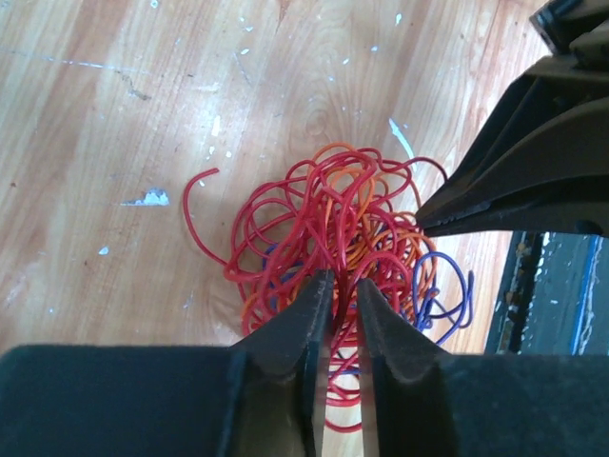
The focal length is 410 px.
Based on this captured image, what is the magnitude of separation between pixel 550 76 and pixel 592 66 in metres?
0.023

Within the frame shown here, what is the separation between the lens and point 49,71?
0.536 feet

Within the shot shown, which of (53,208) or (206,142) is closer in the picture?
(53,208)

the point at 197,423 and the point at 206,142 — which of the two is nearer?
the point at 197,423

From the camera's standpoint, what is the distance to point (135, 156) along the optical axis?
6.95 inches

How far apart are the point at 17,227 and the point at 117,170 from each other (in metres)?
0.040

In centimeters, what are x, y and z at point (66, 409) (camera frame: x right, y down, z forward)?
(-1.8, 1.4, 3.4)

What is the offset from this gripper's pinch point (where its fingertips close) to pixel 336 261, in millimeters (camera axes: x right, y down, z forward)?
(-2, -8, 5)

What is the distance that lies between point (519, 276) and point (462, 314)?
86 mm

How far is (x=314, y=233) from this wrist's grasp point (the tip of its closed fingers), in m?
0.024

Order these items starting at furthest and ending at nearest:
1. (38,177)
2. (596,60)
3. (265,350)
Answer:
(38,177) → (596,60) → (265,350)

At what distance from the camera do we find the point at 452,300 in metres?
0.254

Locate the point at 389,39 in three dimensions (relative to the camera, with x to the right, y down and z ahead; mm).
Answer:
(48, -107, 229)

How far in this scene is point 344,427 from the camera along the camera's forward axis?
0.223 metres

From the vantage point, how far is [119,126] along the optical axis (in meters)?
0.173

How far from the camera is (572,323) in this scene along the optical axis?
0.308m

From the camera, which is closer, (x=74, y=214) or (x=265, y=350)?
(x=265, y=350)

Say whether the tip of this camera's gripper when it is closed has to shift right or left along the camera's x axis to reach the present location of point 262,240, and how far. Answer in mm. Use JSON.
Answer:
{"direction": "left", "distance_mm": 34}

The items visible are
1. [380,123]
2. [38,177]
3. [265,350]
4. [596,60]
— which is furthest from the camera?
[380,123]

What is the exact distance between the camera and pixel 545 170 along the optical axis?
0.400 feet

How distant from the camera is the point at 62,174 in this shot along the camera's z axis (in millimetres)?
166

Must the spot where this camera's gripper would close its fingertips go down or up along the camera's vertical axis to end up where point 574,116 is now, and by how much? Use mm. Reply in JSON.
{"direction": "up", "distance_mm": 48}

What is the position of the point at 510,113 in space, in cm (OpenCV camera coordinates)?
(8.6, -4.8, 16.4)

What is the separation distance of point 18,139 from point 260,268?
0.106 m

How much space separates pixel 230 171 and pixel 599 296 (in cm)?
32.3

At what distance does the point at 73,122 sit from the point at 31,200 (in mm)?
33

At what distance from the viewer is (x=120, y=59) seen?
0.173m
